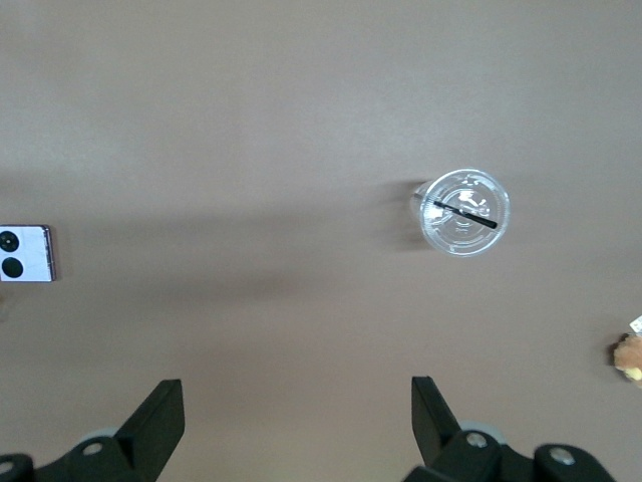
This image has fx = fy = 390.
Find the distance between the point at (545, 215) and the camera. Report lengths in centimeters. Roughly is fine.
56 centimeters or so.
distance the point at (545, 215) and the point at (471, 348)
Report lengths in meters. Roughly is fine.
Roughly 0.23 meters in a straight line.
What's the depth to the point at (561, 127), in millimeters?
About 537 millimeters from the camera.
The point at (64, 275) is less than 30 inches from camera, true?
yep
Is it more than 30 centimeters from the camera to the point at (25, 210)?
yep
